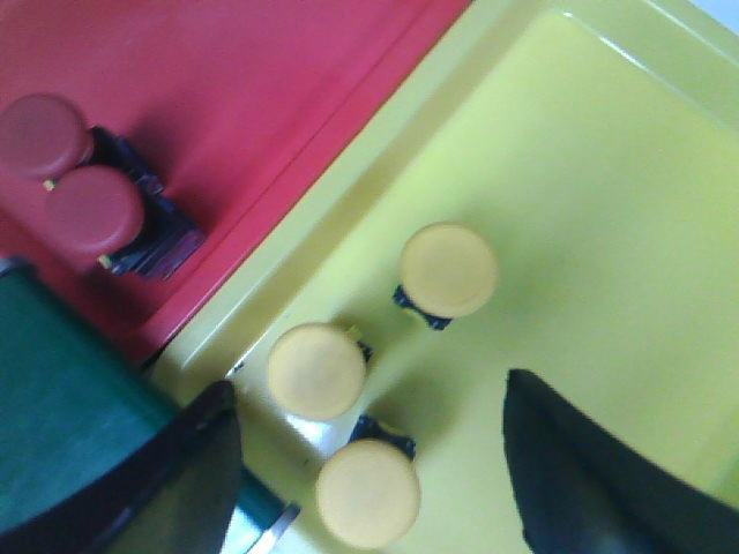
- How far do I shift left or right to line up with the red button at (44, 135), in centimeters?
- Compared with the fingertips, the red button at (44, 135) sits off to the side by 13.5 cm to the left.
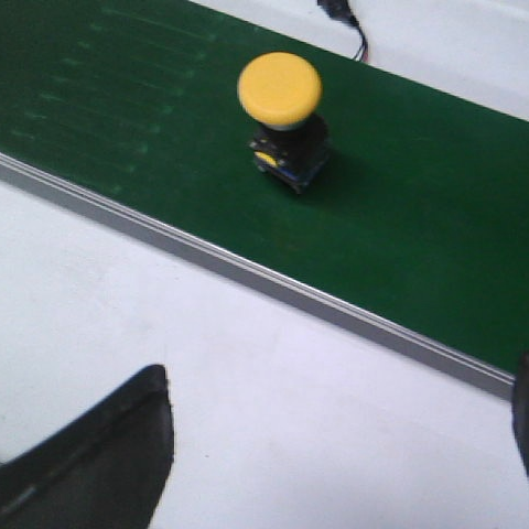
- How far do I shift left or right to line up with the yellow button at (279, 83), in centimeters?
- Compared with the fingertips, the yellow button at (279, 83) sits off to the side by 3.0 cm to the left.
